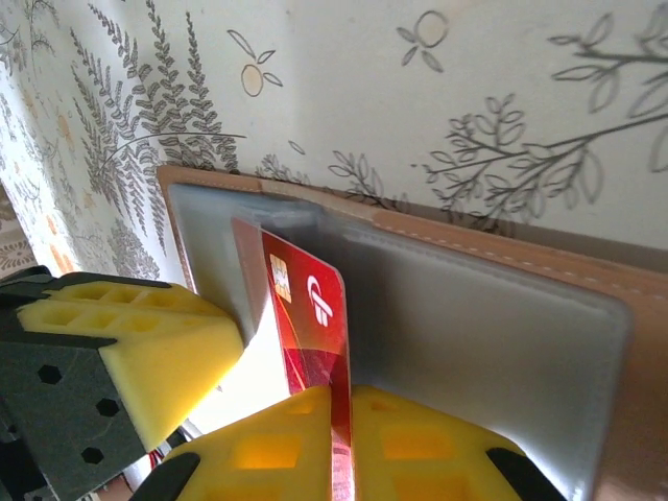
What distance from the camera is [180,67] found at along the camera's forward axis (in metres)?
0.125

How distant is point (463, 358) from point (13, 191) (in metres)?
0.519

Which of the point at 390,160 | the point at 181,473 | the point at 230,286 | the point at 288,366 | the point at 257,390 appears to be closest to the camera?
the point at 181,473

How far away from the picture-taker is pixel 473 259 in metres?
0.076

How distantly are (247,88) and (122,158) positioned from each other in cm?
10.7

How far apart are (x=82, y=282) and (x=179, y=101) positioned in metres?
0.073

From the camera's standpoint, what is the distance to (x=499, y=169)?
0.227 feet

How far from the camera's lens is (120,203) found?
0.683 ft

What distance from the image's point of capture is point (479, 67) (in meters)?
0.065

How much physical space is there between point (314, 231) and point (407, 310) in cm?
3.1

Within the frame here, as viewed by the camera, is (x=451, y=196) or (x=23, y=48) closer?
(x=451, y=196)

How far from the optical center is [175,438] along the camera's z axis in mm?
300

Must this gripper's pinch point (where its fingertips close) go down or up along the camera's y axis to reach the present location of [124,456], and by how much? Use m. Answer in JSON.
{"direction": "down", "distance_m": 0.025}

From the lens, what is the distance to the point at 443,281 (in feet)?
0.264

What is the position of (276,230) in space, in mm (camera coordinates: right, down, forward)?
(-15, -5, 103)

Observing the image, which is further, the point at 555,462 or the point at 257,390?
the point at 257,390

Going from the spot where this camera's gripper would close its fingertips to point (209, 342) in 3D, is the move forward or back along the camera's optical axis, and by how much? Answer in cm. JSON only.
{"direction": "forward", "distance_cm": 3.6}

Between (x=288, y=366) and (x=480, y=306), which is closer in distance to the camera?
(x=480, y=306)

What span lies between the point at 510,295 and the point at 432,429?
0.088 feet

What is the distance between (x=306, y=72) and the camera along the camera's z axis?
0.091 meters

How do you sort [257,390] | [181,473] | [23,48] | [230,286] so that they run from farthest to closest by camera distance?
[23,48]
[257,390]
[230,286]
[181,473]

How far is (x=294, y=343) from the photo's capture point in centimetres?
10.6

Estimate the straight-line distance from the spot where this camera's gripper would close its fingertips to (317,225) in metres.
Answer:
0.043

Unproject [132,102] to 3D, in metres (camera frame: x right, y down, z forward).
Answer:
(-0.079, -0.057, 0.156)

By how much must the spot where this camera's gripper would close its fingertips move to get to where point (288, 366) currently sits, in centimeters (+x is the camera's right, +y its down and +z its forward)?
(-1.5, -0.3, 2.1)

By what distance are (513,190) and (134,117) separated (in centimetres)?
14.9

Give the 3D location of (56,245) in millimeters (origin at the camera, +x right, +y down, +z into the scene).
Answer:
(-259, -4, 373)
